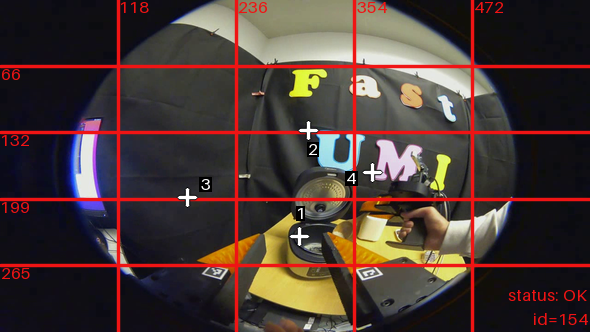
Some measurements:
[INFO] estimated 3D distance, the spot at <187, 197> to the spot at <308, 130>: 0.956 m
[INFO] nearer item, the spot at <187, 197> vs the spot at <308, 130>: the spot at <187, 197>
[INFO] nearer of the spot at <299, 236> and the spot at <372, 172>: the spot at <299, 236>
